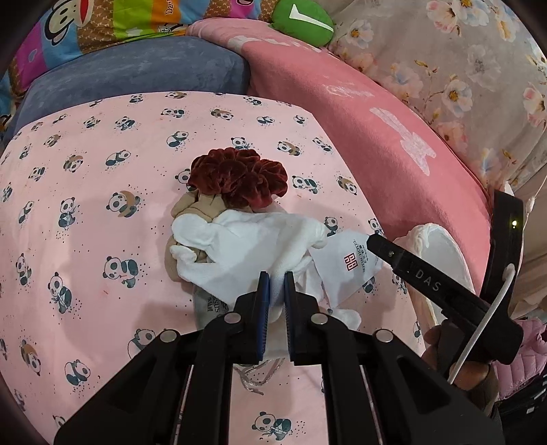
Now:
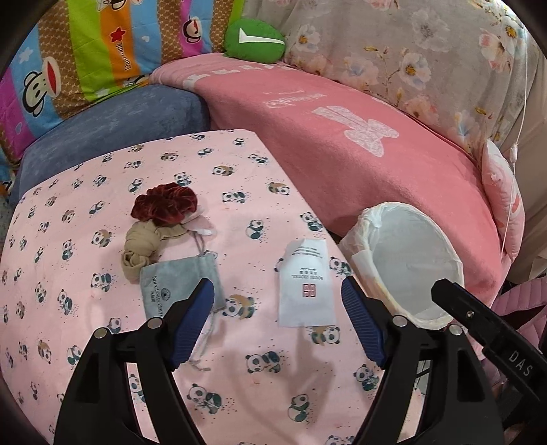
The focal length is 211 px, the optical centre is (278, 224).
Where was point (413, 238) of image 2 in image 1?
[437, 260]
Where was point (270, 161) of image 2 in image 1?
[334, 151]
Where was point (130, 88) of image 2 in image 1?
[164, 35]
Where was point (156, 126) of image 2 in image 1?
[192, 78]
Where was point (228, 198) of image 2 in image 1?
[299, 183]
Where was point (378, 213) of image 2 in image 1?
[426, 233]
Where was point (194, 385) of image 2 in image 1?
[262, 414]
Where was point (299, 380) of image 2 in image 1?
hidden
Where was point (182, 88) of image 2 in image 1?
[225, 47]
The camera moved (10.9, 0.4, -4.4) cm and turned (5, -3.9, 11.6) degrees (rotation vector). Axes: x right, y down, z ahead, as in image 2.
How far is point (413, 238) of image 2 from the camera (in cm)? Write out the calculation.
In image 1: (437, 260)
Lens distortion: too large to triangulate
Depth ≈ 38.9 cm
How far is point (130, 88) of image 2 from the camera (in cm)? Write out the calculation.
In image 1: (164, 35)
Lens distortion: too large to triangulate
Depth ≈ 60.7 cm
